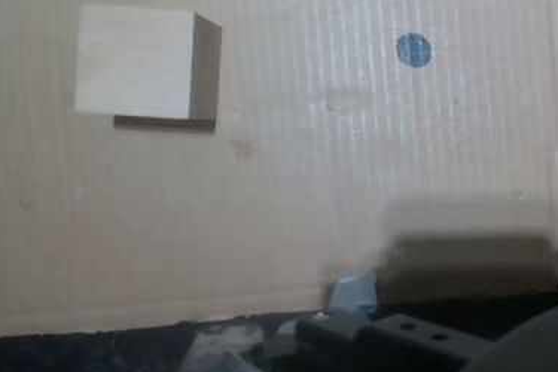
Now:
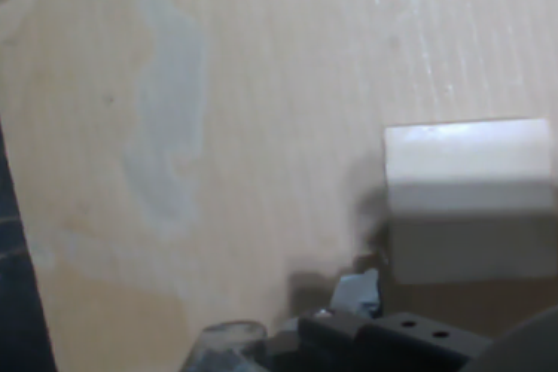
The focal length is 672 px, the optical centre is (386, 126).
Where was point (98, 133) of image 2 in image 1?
out of view
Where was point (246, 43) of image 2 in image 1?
out of view
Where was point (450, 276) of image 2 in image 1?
[114, 109]
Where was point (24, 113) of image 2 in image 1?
out of view
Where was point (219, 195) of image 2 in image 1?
out of view
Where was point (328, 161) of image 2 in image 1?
[78, 41]
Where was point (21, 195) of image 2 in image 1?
out of view
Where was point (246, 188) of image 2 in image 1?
[15, 53]
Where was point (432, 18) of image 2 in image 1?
out of view
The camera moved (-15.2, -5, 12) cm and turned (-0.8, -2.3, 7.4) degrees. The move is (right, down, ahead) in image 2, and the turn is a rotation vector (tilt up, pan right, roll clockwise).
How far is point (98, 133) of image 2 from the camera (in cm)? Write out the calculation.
In image 1: out of view, so can't triangulate
Estimated depth ≈ 30.6 cm
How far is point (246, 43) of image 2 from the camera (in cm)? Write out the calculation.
In image 1: out of view, so can't triangulate
Estimated depth ≈ 30.4 cm
